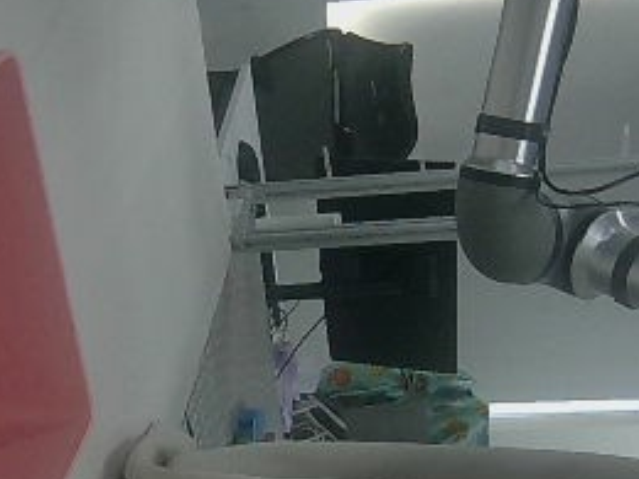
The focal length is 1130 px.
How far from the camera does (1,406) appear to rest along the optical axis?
0.693 meters

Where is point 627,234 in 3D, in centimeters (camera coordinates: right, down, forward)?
(32.3, -0.3, 121.7)

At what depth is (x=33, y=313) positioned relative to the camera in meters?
0.668

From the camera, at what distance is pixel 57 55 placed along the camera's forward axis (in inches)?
40.72

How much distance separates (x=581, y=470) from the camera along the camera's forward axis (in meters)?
1.063

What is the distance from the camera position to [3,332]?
0.673 metres

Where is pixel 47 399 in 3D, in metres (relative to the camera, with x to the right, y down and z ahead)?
(-0.168, 0.098, 0.688)

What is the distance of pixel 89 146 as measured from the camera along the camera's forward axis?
3.646ft

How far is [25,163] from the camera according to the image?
0.637 meters

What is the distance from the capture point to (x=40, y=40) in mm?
991

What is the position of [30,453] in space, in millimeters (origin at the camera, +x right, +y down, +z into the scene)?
(-174, 128, 668)

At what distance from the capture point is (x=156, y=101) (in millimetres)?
1422
